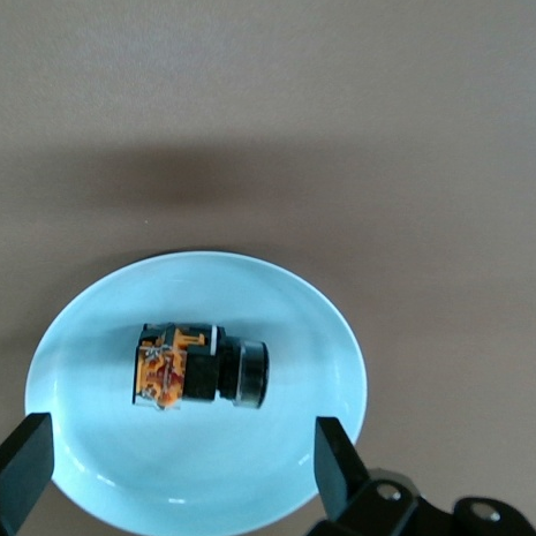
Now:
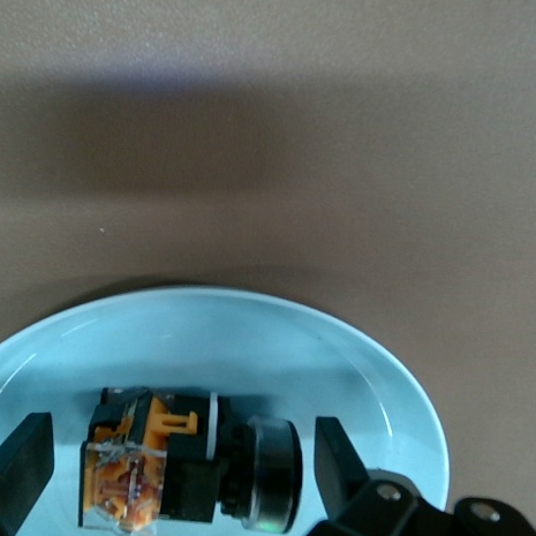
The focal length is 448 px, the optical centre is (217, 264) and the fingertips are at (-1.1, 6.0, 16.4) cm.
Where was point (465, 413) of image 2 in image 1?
[375, 344]
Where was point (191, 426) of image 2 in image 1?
[200, 341]
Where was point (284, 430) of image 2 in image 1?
[258, 348]
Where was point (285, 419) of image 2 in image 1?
[260, 340]
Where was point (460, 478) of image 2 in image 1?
[374, 391]
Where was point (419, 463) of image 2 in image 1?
[346, 377]
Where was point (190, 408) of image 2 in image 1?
[200, 331]
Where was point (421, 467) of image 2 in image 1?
[347, 380]
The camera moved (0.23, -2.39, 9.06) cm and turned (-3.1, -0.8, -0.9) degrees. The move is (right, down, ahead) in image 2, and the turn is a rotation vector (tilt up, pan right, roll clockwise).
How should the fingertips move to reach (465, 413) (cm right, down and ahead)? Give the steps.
Same point in image 1: (375, 344)
Lens distortion: small
Corrected for the turn = (375, 344) rotated by (3.1, 0.8, 0.9) degrees = (380, 322)
Shift in y = 322 - 413 = -91 px
Pixels from centre = 322 - 264 = 58 px
Depth = (focal length * move down - pixels from centre * move ahead) / shift = (448 * (-2.39) - 58 * 9.06) / (-91) = (-1070.72 - 525.48) / (-91) = -1596.2 / (-91) = 17.5 cm
Right of the camera: about 9.8 cm
Down from the camera: about 5.9 cm
Offset = (right, down, depth) - fingertips = (9.8, 5.9, 17.5) - (-1.1, 6.0, 16.4) = (10.9, -0.1, 1.1) cm
Between the fingers? no
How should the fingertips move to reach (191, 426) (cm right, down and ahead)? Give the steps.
Same point in image 1: (200, 341)
Lens distortion: small
Corrected for the turn = (200, 341) rotated by (3.1, 0.8, 0.9) degrees = (205, 316)
Shift in y = 316 - 426 = -110 px
Pixels from centre = 316 - 264 = 52 px
Depth = (focal length * move down - pixels from centre * move ahead) / shift = (448 * (-2.39) - 52 * 9.06) / (-110) = (-1070.72 - 471.12) / (-110) = -1541.84 / (-110) = 14.0 cm
Right of the camera = (x - centre x) * depth / focal length = (191 - 217) * 14.0 / 448 = -0.8 cm
Down from the camera = (y - centre y) * depth / focal length = (426 - 264) * 14.0 / 448 = 5.1 cm
Offset = (right, down, depth) - fingertips = (-0.8, 5.1, 14.0) - (-1.1, 6.0, 16.4) = (0.3, -0.9, -2.4) cm
Between the fingers? maybe
